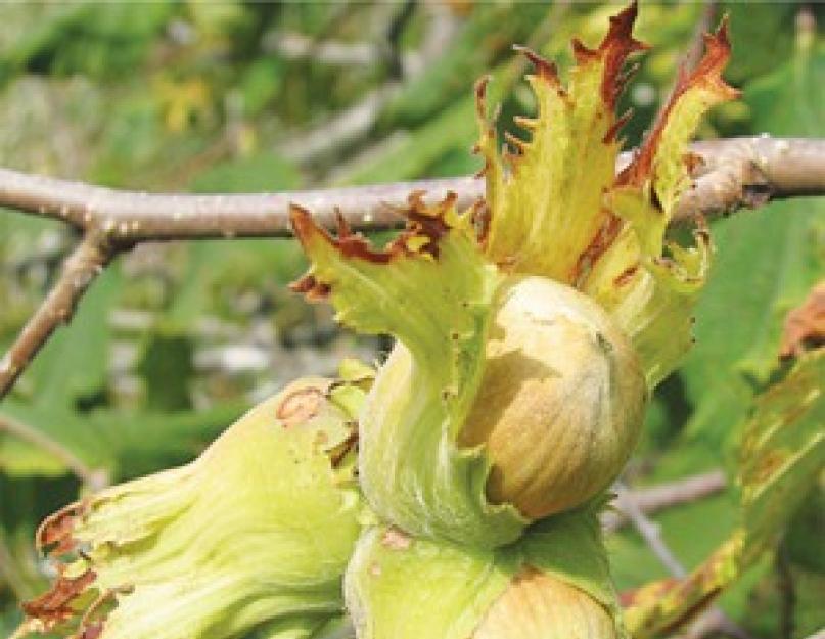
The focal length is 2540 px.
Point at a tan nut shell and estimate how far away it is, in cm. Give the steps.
Position in the image: (555, 399)
Edges: (551, 513), (557, 284)
Size in the image = sqrt((557 - 551)^2 + (513 - 284)^2) = 229 px
True size ≈ 1.8 cm
Depth = focal length * true size / size in the image = 2540 * 1.8 / 229 = 20.0 cm
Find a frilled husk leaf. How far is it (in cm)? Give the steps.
Position in the image: (599, 204)
Edges: (581, 45), (651, 385)
Size in the image = sqrt((651 - 581)^2 + (385 - 45)^2) = 347 px
True size ≈ 2.8 cm
Depth = focal length * true size / size in the image = 2540 * 2.8 / 347 = 20.5 cm
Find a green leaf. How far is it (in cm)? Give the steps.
Position in the image: (418, 367)
Edges: (412, 201), (452, 539)
Size in the image = sqrt((452 - 412)^2 + (539 - 201)^2) = 340 px
True size ≈ 2.6 cm
Depth = focal length * true size / size in the image = 2540 * 2.6 / 340 = 19.4 cm
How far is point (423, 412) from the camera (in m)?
0.200
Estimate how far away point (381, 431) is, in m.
0.205
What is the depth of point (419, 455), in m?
0.202
